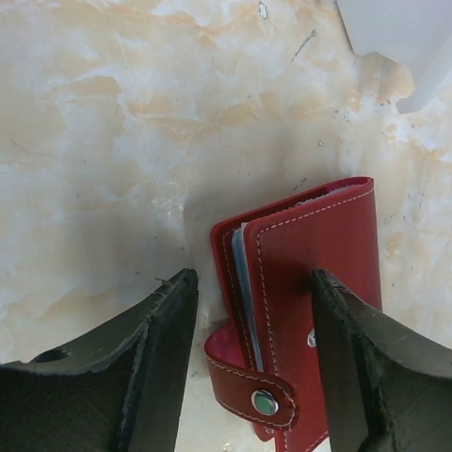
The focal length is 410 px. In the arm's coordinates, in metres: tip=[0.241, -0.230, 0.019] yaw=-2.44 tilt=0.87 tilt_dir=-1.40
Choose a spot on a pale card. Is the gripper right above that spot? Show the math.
Pale card: pixel (241, 282)
Going straight down, the gripper lands at: (250, 278)
Offset right in the picture ≈ -0.007 m
Offset up in the picture ≈ 0.001 m
Picture right, in the arm's axes = (cos(yaw), sin(yaw)) = (cos(-2.44), sin(-2.44)) = (-0.764, -0.645)
Picture up, in the arm's axes = (-sin(yaw), cos(yaw)) = (0.645, -0.764)
Move = offset right × picture right + offset up × picture up = -0.007 × (-0.764, -0.645) + 0.001 × (0.645, -0.764) = (0.006, 0.004) m
Goal = tip + move = (0.241, -0.230) + (0.006, 0.004) = (0.247, -0.226) m
Distance to move = √(0.006² + 0.004²) = 0.007 m
Lined up (within 0.02 m)? 0.007 < 0.02, so yes
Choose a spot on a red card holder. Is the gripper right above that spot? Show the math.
Red card holder: pixel (315, 255)
Going straight down, the gripper lands at: (250, 278)
Offset right in the picture ≈ 0.022 m
Offset up in the picture ≈ 0.008 m
Picture right, in the arm's axes = (cos(yaw), sin(yaw)) = (cos(-2.44), sin(-2.44)) = (-0.764, -0.645)
Picture up, in the arm's axes = (-sin(yaw), cos(yaw)) = (0.645, -0.764)
Move = offset right × picture right + offset up × picture up = 0.022 × (-0.764, -0.645) + 0.008 × (0.645, -0.764) = (-0.012, -0.020) m
Goal = tip + move = (0.241, -0.230) + (-0.012, -0.020) = (0.229, -0.250) m
Distance to move = √((-0.012)² + (-0.020)²) = 0.023 m
Lined up (within 0.02 m)? 0.023 ≥ 0.02, so no
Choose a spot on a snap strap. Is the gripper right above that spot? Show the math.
Snap strap: pixel (258, 401)
Going straight down, the gripper lands at: (250, 278)
Offset right in the picture ≈ -0.008 m
Offset up in the picture ≈ -0.037 m
Picture right, in the arm's axes = (cos(yaw), sin(yaw)) = (cos(-2.44), sin(-2.44)) = (-0.764, -0.645)
Picture up, in the arm's axes = (-sin(yaw), cos(yaw)) = (0.645, -0.764)
Move = offset right × picture right + offset up × picture up = -0.008 × (-0.764, -0.645) + (-0.037) × (0.645, -0.764) = (-0.018, 0.033) m
Goal = tip + move = (0.241, -0.230) + (-0.018, 0.033) = (0.223, -0.197) m
Distance to move = √((-0.018)² + 0.033²) = 0.038 m
Lined up (within 0.02 m)? 0.038 ≥ 0.02, so no
